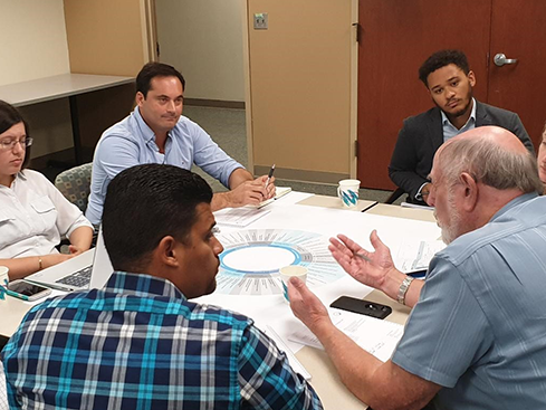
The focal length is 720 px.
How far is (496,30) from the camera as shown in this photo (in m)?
4.65

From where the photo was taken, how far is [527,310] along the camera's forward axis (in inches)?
52.8

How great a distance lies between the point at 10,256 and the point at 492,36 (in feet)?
11.2

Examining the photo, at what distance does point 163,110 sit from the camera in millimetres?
3034

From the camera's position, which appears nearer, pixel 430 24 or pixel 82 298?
pixel 82 298

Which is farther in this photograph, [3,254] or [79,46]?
[79,46]

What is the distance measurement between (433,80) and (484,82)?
1648 mm

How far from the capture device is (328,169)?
17.8 ft

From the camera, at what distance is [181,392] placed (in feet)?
3.63

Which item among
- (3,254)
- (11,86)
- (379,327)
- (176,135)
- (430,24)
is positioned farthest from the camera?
(11,86)

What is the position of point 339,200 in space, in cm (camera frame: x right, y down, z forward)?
(26, -2, 284)

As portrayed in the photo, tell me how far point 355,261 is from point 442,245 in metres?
0.42

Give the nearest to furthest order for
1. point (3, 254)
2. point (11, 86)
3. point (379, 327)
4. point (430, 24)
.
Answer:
1. point (379, 327)
2. point (3, 254)
3. point (430, 24)
4. point (11, 86)

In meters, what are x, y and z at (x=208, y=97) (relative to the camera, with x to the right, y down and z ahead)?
(-0.76, -1.26, 8.42)

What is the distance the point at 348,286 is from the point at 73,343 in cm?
104

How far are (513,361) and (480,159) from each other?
0.46 metres

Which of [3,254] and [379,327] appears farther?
[3,254]

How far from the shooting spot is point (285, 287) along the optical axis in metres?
1.89

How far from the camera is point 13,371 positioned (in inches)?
47.1

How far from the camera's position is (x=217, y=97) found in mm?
8367

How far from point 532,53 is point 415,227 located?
2585 mm

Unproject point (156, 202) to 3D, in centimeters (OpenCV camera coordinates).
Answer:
(-20, 0, 121)

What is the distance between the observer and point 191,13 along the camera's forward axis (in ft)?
26.8
